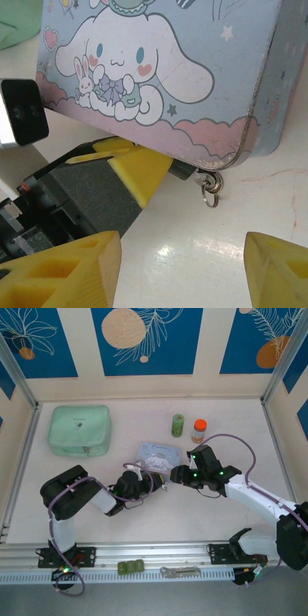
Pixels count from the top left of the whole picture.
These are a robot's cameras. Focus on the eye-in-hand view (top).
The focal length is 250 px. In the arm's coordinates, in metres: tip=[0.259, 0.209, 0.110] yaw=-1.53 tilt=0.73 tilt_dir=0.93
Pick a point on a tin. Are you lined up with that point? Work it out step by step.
Tin: at (187, 70)
Where the gripper would land if lowered vertically: (263, 198)
Offset right in the picture ≈ -0.013 m
Offset up in the picture ≈ 0.072 m
Picture right, in the arm's axes = (cos(yaw), sin(yaw)) = (cos(-1.53), sin(-1.53)) = (0.041, -0.999)
Picture up, in the arm's axes = (-sin(yaw), cos(yaw)) = (0.999, 0.041)
Move = offset right × picture right + offset up × picture up = -0.013 × (0.041, -0.999) + 0.072 × (0.999, 0.041) = (0.071, 0.016) m
New position = tip + move = (0.259, 0.209) + (0.071, 0.016) = (0.330, 0.225) m
Distance to move = √(0.071² + 0.016²) = 0.073 m
Lined up (within 0.02 m)? 0.073 ≥ 0.02, so no
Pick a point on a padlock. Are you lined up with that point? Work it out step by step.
Padlock: at (183, 169)
Where the gripper would land if lowered vertically: (263, 198)
Offset right in the picture ≈ -0.053 m
Offset up in the picture ≈ 0.018 m
Picture right, in the arm's axes = (cos(yaw), sin(yaw)) = (cos(-1.53), sin(-1.53)) = (0.041, -0.999)
Picture up, in the arm's axes = (-sin(yaw), cos(yaw)) = (0.999, 0.041)
Move = offset right × picture right + offset up × picture up = -0.053 × (0.041, -0.999) + 0.018 × (0.999, 0.041) = (0.016, 0.054) m
New position = tip + move = (0.259, 0.209) + (0.016, 0.054) = (0.275, 0.263) m
Distance to move = √(0.016² + 0.054²) = 0.056 m
Lined up (within 0.02 m)? 0.056 ≥ 0.02, so no
